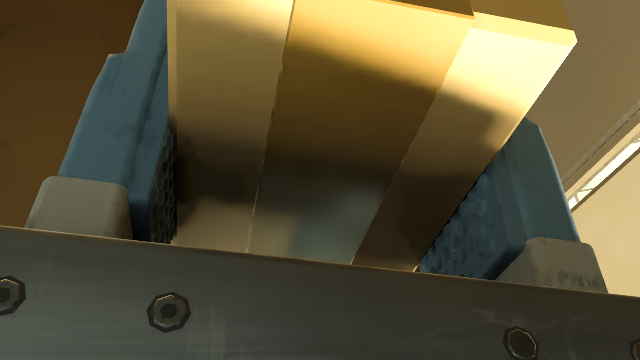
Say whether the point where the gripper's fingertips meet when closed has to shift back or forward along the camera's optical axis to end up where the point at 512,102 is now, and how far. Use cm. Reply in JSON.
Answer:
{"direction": "back", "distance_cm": 4.5}

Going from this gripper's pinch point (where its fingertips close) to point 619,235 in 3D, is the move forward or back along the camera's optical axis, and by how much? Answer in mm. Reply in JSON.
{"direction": "forward", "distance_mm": 85}

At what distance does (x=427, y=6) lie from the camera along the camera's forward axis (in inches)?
2.79

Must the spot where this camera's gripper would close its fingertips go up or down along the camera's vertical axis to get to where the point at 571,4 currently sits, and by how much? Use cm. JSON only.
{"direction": "up", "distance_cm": 5.2}

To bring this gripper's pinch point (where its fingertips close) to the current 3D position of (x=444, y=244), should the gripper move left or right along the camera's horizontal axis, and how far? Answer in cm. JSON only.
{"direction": "right", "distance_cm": 2.6}

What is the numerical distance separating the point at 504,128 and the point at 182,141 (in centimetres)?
5.3

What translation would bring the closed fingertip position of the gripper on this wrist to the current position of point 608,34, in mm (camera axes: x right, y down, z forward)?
(112, -34, 82)

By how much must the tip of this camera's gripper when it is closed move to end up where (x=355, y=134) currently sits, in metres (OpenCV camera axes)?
(0.006, 0.015, -0.040)

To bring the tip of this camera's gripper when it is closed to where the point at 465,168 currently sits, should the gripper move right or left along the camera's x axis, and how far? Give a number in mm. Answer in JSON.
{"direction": "right", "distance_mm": 26}

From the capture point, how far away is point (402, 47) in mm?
76

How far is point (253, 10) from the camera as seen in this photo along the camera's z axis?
2.81 inches

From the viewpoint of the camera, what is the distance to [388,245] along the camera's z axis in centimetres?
11.7

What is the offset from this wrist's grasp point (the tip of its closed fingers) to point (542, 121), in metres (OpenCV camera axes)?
(0.100, -0.003, 0.115)

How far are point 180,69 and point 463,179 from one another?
0.05 meters

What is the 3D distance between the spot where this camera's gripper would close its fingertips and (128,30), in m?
0.27

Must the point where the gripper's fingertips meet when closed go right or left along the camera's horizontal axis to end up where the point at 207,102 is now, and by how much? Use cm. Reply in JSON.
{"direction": "left", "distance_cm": 1.7}

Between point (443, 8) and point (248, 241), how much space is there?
6.5 centimetres

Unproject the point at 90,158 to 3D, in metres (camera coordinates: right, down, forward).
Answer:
(-0.034, -0.003, 0.080)

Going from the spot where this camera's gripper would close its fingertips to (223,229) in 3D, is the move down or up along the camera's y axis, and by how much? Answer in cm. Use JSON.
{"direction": "down", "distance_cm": 3.3}

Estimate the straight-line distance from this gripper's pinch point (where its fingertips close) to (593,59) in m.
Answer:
0.14
